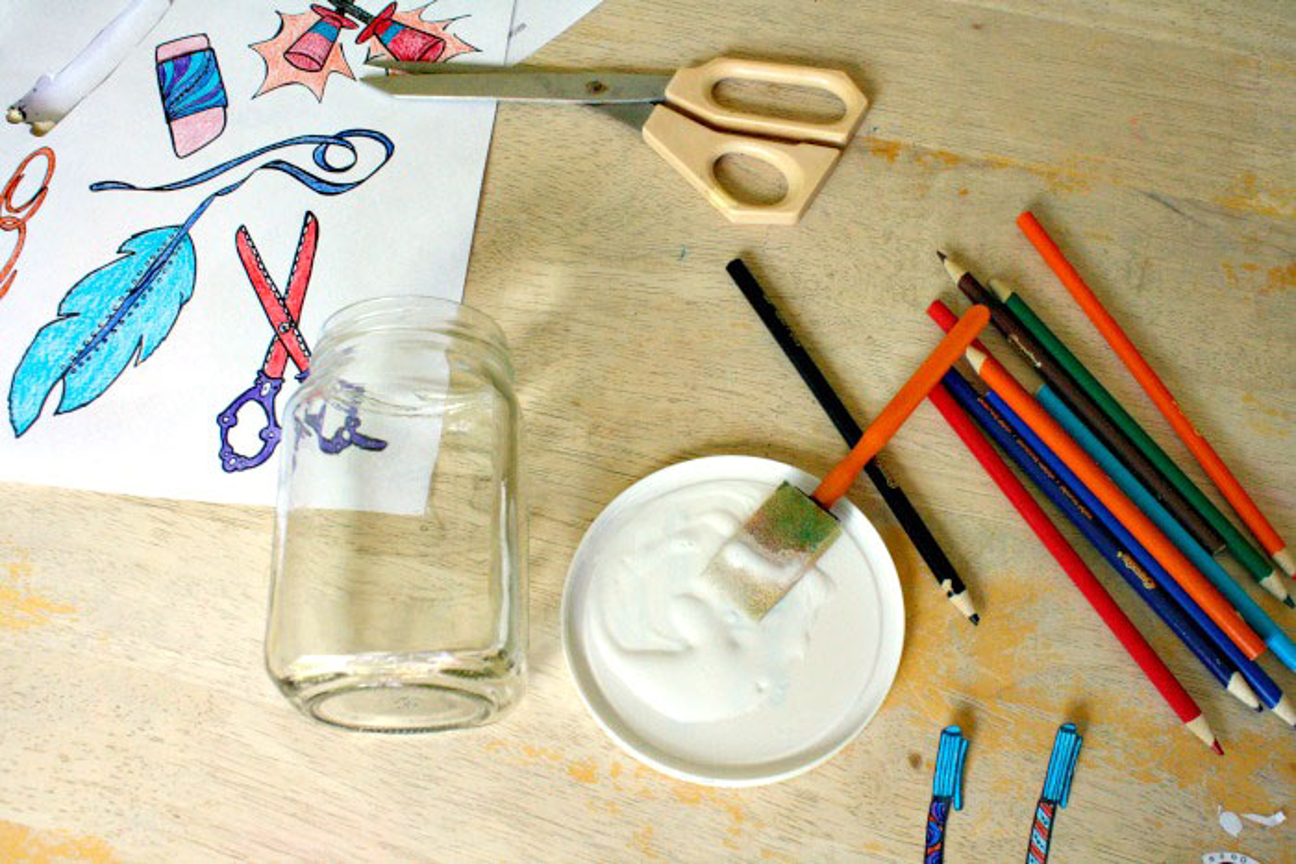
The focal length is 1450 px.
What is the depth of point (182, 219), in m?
0.59
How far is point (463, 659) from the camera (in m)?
0.48
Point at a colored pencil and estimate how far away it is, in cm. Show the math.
Pixel: (1158, 393)
Endpoints: (1021, 215), (1295, 574)
Size in pixels = sqrt((1295 - 1021)**2 + (574 - 215)**2) = 452 px
Physical size ~ 16.8 cm
Depth = focal length * physical size / size in pixels = 1450 * 16.8 / 452 = 53.9 cm
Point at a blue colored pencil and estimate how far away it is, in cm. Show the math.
Pixel: (1098, 537)
Endpoints: (947, 374), (1258, 707)
Size in pixels = sqrt((1258 - 947)**2 + (707 - 374)**2) = 456 px
Physical size ~ 16.4 cm
Depth = focal length * physical size / size in pixels = 1450 * 16.4 / 456 = 52.1 cm
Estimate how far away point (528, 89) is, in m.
0.60
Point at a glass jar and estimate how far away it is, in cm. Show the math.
Pixel: (402, 526)
Endpoints: (395, 729), (410, 296)
Size in pixels = sqrt((410 - 395)**2 + (729 - 296)**2) = 433 px
Physical size ~ 15.3 cm
Depth = focal length * physical size / size in pixels = 1450 * 15.3 / 433 = 51.2 cm
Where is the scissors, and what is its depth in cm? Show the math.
Pixel: (678, 117)
Endpoints: (371, 61), (841, 147)
Size in pixels = sqrt((841 - 371)**2 + (147 - 61)**2) = 478 px
Physical size ~ 19.5 cm
Depth = focal length * physical size / size in pixels = 1450 * 19.5 / 478 = 59.2 cm
